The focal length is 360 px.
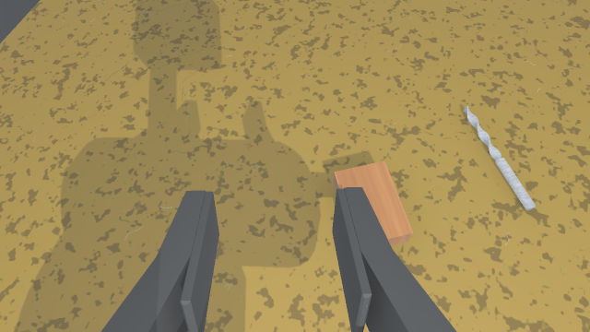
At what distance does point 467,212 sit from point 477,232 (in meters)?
0.01

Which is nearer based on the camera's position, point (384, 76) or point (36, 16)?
point (384, 76)

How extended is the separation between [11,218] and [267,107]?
0.17 m

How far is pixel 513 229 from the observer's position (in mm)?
191

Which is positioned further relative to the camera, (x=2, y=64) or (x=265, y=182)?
(x=2, y=64)

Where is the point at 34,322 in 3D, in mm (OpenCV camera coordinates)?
(-132, 79, 182)

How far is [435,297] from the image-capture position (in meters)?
0.18

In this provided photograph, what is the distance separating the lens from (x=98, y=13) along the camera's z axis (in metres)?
0.30

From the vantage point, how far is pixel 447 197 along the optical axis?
0.20 meters

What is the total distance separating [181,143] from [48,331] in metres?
0.12

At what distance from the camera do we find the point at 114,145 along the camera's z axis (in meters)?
0.23

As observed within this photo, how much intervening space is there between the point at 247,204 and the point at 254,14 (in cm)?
16.4

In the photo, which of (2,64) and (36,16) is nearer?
(2,64)

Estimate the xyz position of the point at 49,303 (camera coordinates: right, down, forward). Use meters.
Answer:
(-0.128, 0.072, 0.186)

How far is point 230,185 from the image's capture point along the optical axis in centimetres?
21.4

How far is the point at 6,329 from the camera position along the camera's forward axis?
181mm

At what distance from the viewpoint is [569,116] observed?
224 mm

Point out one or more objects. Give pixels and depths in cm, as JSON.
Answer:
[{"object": "block", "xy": [379, 197], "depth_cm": 18.8}]
